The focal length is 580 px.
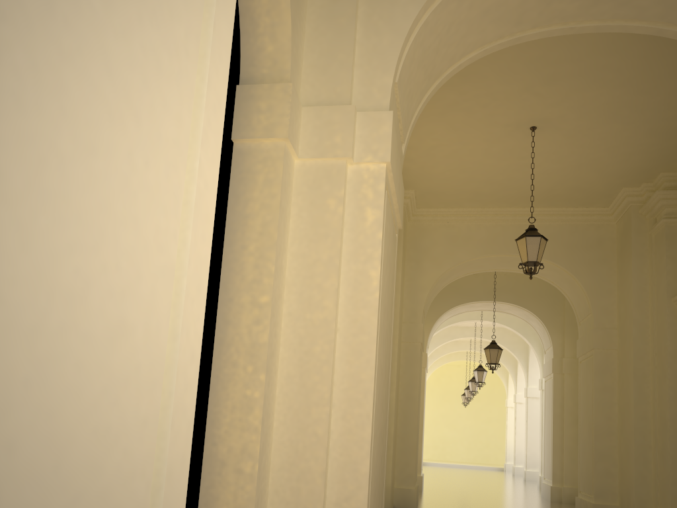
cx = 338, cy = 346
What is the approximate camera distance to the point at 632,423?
10.9 m

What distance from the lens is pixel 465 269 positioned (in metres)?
13.6

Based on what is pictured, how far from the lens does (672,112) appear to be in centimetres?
874

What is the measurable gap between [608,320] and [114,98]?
42.0ft

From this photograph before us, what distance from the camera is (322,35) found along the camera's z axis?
4.64 meters

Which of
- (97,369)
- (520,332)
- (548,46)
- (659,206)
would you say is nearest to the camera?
(97,369)

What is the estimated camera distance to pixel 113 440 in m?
0.88

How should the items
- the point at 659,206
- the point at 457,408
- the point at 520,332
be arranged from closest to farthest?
the point at 659,206 → the point at 520,332 → the point at 457,408

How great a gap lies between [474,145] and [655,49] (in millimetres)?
3179

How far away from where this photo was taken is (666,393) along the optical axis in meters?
10.2

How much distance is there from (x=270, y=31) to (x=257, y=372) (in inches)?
99.9

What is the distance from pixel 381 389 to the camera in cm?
480

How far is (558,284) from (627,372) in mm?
3005

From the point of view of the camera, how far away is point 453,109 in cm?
905

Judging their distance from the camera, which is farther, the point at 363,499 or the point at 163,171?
the point at 363,499

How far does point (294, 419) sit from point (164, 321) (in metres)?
3.22

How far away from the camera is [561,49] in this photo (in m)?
7.52

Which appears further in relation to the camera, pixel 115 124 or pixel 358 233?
pixel 358 233

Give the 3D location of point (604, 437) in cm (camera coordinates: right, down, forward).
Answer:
(543, 186, 1181)

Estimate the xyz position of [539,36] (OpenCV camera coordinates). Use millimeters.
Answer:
(2041, -3145, 5870)

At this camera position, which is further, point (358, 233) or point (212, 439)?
point (358, 233)

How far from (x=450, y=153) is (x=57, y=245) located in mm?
10521

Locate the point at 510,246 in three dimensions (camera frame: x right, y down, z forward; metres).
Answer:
(3.78, -2.20, 12.75)
